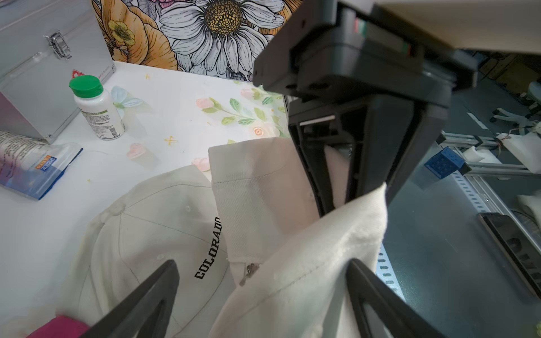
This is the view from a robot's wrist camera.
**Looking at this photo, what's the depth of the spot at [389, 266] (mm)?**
I'd say 349mm.

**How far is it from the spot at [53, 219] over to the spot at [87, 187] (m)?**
They're about 0.057m apart.

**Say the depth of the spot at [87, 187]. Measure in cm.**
The depth is 32.0cm.

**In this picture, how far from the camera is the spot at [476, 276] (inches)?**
The depth is 14.7in.

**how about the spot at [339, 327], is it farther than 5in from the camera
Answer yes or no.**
No

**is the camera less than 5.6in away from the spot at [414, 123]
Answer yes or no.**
Yes

